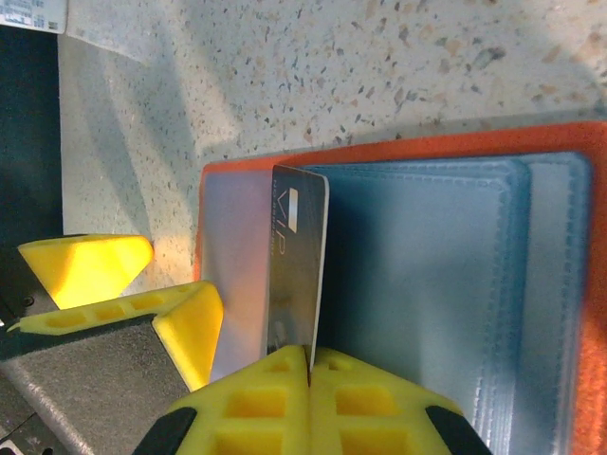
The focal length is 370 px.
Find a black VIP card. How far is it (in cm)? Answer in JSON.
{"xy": [300, 191], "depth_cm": 9.1}
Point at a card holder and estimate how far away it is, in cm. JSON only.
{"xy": [427, 246], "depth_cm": 7.6}
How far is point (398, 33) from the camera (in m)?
0.087
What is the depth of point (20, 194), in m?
0.517
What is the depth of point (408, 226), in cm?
8.0
